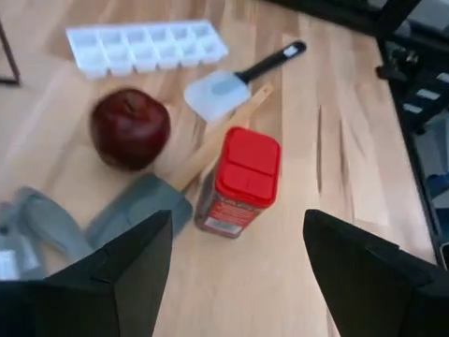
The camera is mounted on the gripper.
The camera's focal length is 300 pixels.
Distance of the lid near (247, 179) from the lens (centimetres)?
Answer: The lid near (247, 179) has a depth from the camera of 23.7 cm.
the lid near (247, 179) how wide
In centimetres, please.
Answer: Side to side, the width of the lid near (247, 179) is about 4.8 cm.
